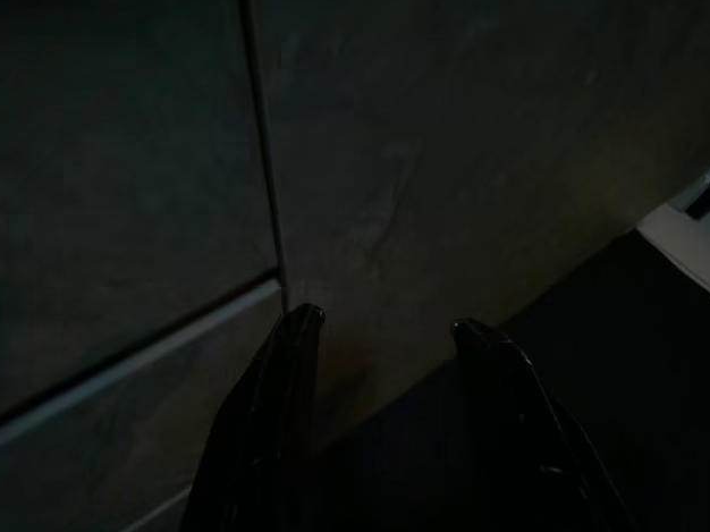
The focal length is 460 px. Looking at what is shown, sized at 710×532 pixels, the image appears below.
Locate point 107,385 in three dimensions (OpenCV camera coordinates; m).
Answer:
(-0.110, 0.053, 0.203)

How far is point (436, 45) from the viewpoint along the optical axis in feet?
0.566

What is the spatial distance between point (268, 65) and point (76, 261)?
85 millimetres

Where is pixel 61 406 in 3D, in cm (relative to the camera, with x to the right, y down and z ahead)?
(-12.4, 6.0, 19.3)

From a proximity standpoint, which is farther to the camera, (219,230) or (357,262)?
(357,262)

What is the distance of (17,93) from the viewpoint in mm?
101

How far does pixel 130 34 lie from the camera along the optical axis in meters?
0.107

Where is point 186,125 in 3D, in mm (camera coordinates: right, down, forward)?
(-49, -41, 134)

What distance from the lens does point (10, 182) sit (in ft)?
0.375

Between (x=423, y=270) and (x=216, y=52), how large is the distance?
0.799 ft

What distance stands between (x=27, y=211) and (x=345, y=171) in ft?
0.374

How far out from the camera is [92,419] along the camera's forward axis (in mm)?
214

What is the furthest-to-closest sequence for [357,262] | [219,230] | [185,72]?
[357,262], [219,230], [185,72]

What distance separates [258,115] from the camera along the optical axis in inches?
5.77

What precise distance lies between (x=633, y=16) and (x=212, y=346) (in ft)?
0.958

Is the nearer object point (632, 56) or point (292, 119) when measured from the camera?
point (292, 119)

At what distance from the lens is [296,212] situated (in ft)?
0.642

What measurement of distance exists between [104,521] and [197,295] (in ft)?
0.772

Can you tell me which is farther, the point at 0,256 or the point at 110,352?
the point at 110,352

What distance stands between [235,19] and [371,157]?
0.089 metres

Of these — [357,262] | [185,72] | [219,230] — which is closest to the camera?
[185,72]

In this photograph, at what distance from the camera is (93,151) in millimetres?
122

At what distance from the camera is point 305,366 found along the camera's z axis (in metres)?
0.093
